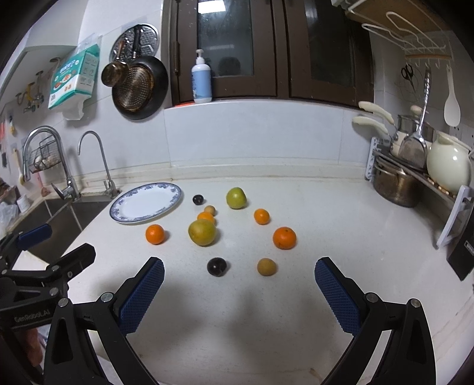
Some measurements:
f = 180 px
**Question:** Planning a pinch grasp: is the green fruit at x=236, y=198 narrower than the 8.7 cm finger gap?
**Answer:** yep

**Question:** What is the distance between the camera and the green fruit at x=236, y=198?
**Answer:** 41.4 cm

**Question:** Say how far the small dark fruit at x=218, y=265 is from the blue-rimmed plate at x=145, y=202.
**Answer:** 33.9 cm

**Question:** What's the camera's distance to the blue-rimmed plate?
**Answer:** 48.2 cm

